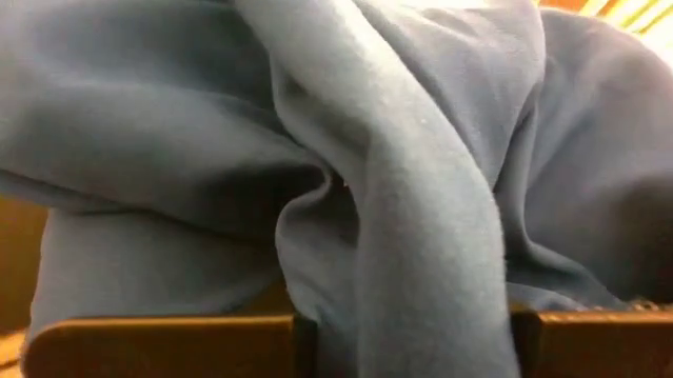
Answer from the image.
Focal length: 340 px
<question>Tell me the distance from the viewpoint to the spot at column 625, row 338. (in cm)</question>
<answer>3.6 cm</answer>
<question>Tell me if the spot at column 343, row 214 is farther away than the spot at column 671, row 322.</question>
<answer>yes</answer>
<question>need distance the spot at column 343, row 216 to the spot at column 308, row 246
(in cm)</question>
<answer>1.0 cm</answer>
